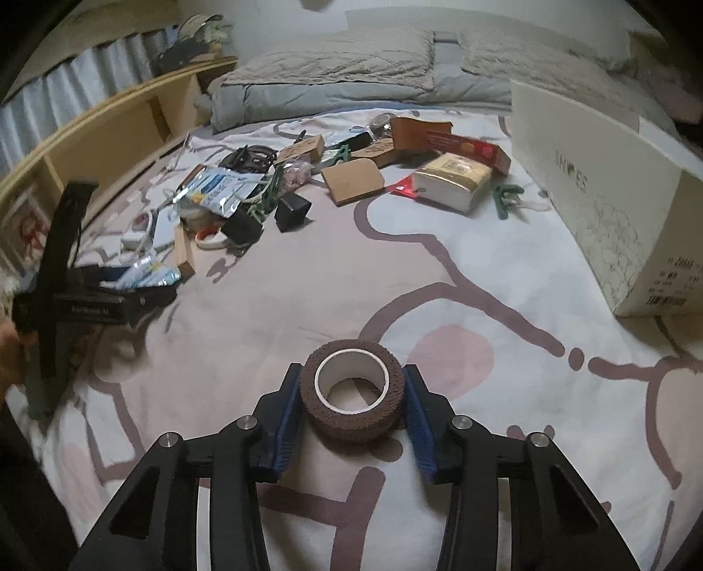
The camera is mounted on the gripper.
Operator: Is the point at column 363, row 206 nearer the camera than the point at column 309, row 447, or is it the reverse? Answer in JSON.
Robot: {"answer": "point at column 309, row 447"}
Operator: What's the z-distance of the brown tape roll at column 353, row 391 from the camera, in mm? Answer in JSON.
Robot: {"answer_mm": 122}
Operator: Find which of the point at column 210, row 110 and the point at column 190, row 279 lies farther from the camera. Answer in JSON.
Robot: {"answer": "point at column 210, row 110"}
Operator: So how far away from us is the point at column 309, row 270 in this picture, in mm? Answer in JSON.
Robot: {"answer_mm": 184}
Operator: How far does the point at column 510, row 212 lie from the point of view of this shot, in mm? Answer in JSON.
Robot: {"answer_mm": 200}
